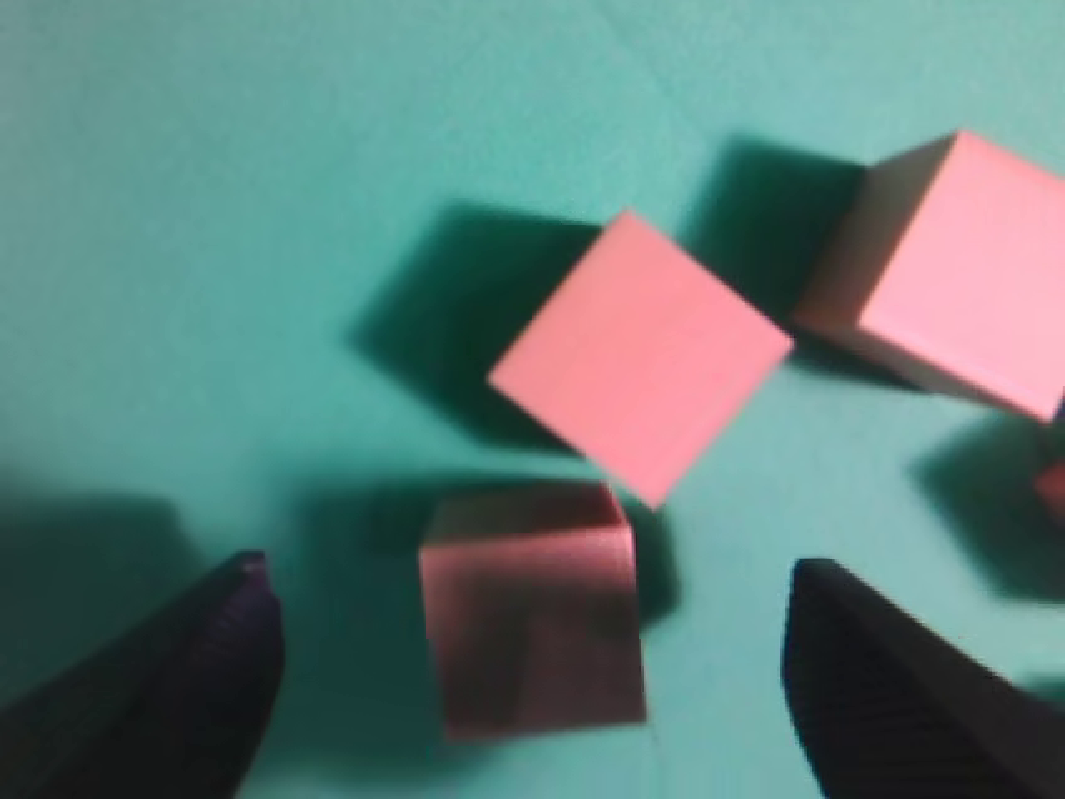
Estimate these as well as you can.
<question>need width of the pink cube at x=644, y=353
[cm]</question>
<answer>3.0 centimeters</answer>
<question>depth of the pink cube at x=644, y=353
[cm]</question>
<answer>11.3 centimeters</answer>
